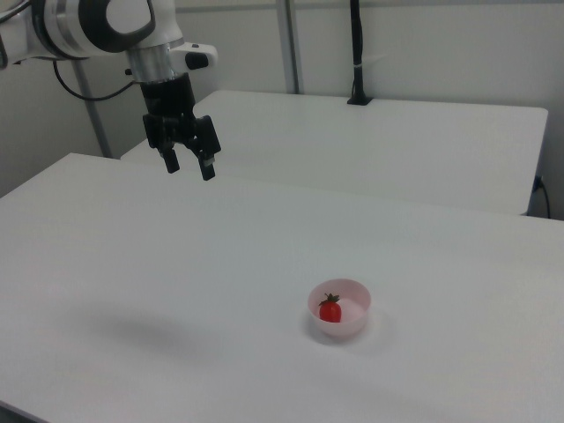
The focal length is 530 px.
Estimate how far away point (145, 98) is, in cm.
81.5
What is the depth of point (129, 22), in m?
0.692
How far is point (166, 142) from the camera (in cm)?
88.2
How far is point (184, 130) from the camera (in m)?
0.832
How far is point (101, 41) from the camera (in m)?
0.681
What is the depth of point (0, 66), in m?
0.685
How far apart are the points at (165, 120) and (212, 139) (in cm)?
9.0
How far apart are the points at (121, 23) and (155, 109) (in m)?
0.155
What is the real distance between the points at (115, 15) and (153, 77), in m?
0.118
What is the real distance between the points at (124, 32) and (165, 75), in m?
0.102
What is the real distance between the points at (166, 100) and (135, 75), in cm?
5.7
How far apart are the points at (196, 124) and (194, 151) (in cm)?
5.1
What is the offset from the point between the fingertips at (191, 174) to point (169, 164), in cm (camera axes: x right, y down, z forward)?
-4.0, -1.8, 1.6
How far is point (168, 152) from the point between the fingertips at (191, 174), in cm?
5.6
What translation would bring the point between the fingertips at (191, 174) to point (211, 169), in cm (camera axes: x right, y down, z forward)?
3.9, -0.4, -4.0
